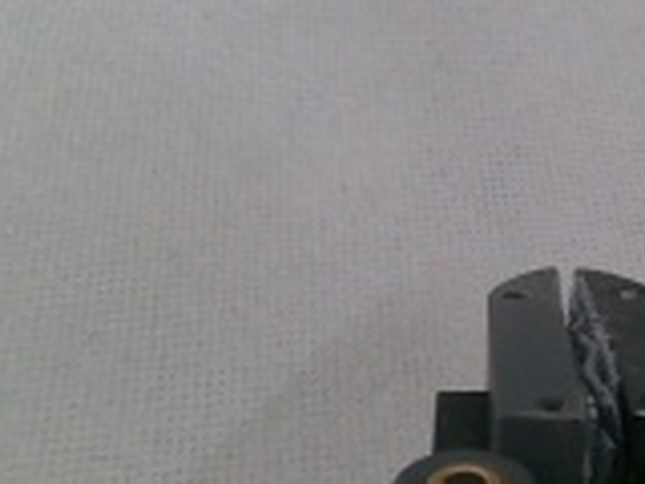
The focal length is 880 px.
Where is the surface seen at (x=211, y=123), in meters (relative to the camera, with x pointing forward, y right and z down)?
(0.171, -0.019, -0.022)

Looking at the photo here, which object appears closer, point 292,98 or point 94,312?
point 94,312

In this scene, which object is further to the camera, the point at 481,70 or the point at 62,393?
the point at 481,70

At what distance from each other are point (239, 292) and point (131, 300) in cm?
1.7

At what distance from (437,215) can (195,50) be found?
6.0cm

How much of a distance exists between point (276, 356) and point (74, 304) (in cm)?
3.5

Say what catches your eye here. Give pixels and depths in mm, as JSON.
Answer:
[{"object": "fabric", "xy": [131, 155], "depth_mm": 169}]

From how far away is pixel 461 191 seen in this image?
0.15 meters

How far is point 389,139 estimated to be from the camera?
0.17 meters

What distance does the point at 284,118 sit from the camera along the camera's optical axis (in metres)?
0.17

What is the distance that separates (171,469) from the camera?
0.13 meters

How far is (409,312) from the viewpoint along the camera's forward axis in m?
0.14

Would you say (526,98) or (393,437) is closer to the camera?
(393,437)

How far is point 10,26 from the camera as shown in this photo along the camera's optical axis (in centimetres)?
18.8

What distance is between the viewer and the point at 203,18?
183mm

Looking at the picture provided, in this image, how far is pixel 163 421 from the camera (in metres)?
0.13

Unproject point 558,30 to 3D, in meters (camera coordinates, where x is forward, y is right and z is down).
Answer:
(0.172, 0.047, -0.042)
